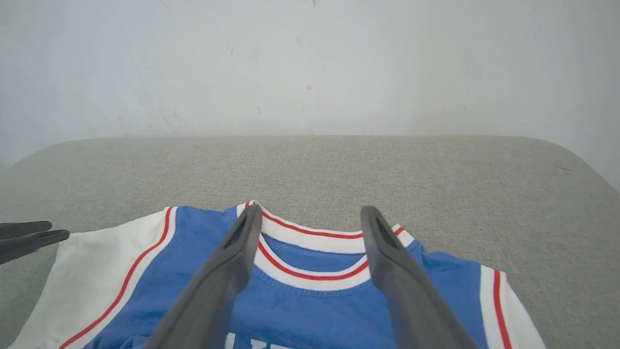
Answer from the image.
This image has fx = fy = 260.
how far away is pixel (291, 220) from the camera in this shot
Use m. 0.283 m
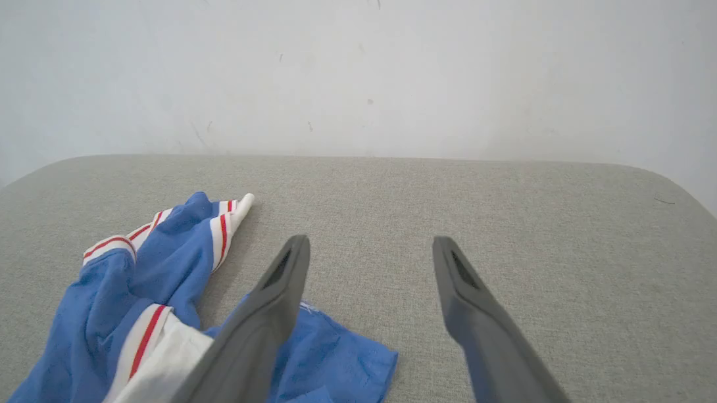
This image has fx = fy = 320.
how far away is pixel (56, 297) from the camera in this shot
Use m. 0.301 m
